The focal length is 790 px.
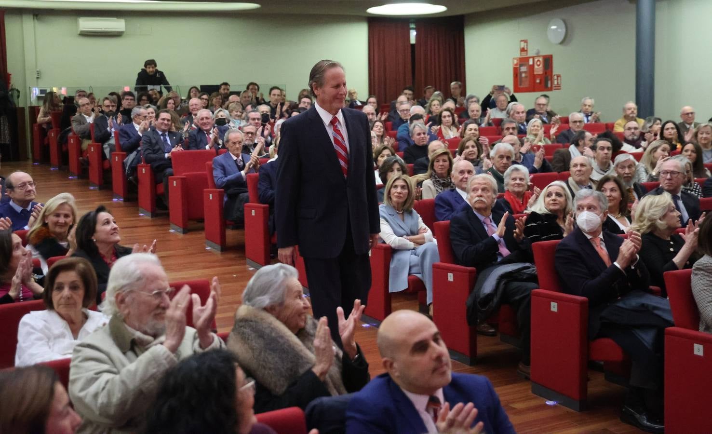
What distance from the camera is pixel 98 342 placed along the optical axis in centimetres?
214

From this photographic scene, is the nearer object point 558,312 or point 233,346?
point 233,346

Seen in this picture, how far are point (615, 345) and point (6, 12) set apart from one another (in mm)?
12266

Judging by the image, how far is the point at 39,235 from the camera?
3.97 metres

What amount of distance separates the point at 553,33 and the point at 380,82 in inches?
144

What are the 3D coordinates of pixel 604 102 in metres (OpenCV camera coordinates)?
(3.96, -1.83, 12.63)

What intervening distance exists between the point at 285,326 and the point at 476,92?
1372cm

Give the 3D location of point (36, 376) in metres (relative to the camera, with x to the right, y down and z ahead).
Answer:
(-0.64, 0.32, 1.59)

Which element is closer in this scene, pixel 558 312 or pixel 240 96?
pixel 558 312

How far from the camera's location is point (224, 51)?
14.5m

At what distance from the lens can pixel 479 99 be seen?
50.3 ft

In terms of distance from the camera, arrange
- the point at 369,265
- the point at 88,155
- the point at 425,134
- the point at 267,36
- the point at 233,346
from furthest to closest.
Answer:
1. the point at 267,36
2. the point at 88,155
3. the point at 425,134
4. the point at 369,265
5. the point at 233,346

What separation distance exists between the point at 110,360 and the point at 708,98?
10.7m

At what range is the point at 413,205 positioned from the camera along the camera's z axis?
17.3ft

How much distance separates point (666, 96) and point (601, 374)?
8557mm

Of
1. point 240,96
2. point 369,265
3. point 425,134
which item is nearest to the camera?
point 369,265

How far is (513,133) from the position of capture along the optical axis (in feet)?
27.7

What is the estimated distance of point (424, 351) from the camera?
1.92 m

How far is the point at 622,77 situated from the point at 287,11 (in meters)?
5.70

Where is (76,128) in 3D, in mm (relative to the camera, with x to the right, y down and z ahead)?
(-3609, -1144, 10242)

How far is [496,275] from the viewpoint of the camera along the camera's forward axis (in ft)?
13.5

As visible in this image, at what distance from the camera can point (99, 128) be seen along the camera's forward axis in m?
9.61

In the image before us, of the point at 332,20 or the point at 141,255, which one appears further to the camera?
the point at 332,20
